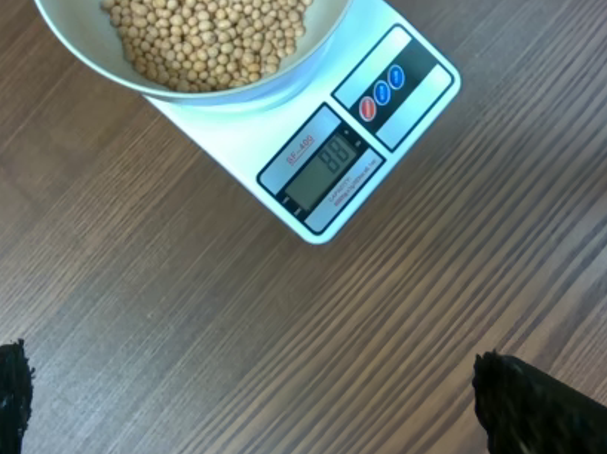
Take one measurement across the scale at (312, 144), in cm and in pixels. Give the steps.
True span: about 15.1 cm
Edges: (234, 175), (388, 5)
Span in pixels = sqrt((388 - 234)^2 + (175 - 5)^2) = 229 px
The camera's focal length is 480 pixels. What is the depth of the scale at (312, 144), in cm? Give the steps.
Distance from the camera = focal length * true span / span in pixels = 480 * 15.1 / 229 = 31.7 cm
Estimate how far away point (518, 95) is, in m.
0.33
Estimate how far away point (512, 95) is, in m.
0.33
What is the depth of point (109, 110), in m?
0.33
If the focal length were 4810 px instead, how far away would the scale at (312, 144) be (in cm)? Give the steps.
Distance from the camera = focal length * true span / span in pixels = 4810 * 15.1 / 229 = 317.2 cm
